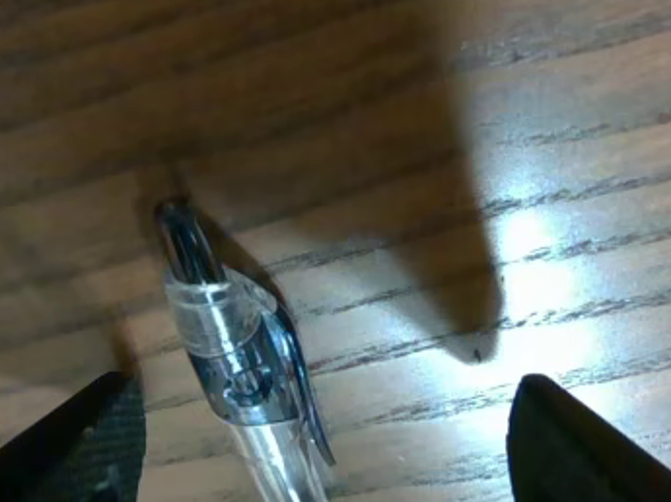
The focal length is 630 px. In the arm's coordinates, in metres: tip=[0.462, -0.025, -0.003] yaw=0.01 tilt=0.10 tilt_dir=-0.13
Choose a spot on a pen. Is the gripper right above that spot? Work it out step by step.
Pen: pixel (236, 327)
Where the gripper would land: (313, 391)
Gap right in the image ≈ -0.011 m
Gap up in the image ≈ 0.016 m
Image right, in the arm's axes = (cos(yaw), sin(yaw)) = (cos(0.01), sin(0.01)) = (1.000, 0.010)
Image up, in the arm's axes = (-sin(yaw), cos(yaw)) = (-0.010, 1.000)
Move = gap right · image right + gap up · image up = -0.011 · (1.000, 0.010) + 0.016 · (-0.010, 1.000) = (-0.011, 0.016) m
Target = tip + move = (0.462, -0.025) + (-0.011, 0.016) = (0.451, -0.009) m
Length of the move = √((-0.011)² + 0.016²) = 0.019 m
Lined up (within 0.02 m)? 0.019 < 0.02, so yes
